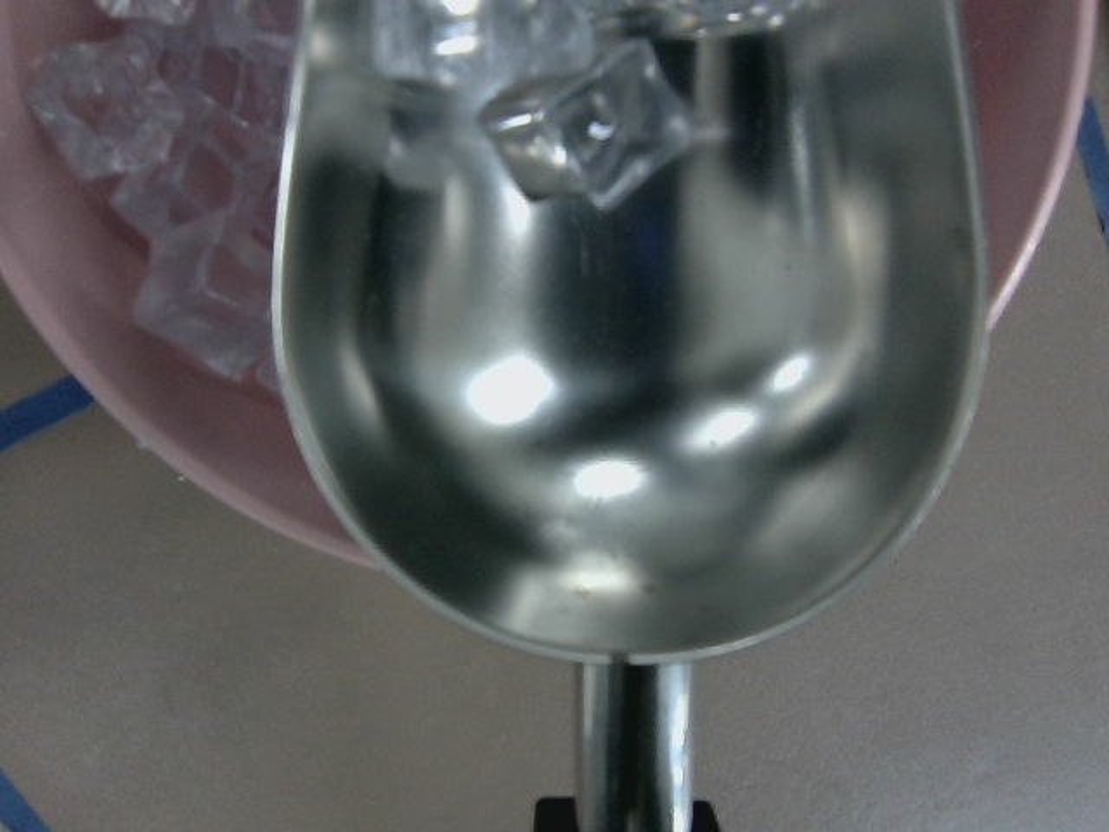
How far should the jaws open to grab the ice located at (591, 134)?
About 2.2 centimeters
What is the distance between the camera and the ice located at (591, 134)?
About 13.9 centimeters
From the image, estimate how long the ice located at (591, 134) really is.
About 3.2 centimeters
